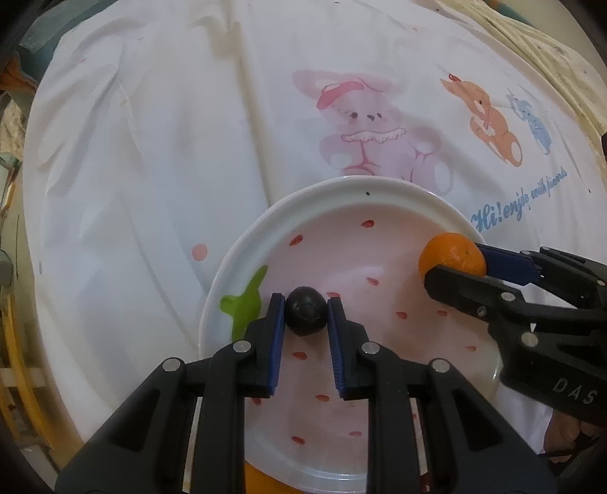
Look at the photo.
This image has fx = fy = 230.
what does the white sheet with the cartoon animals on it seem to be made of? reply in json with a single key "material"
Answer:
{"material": "fabric"}
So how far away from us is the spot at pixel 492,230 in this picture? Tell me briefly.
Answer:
The camera is 14.8 centimeters from the spot at pixel 492,230.
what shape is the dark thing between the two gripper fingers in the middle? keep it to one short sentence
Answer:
it's round, like a little ball.
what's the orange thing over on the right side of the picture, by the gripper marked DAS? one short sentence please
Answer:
it looks like a small orange citrus fruit, maybe a mandarin.
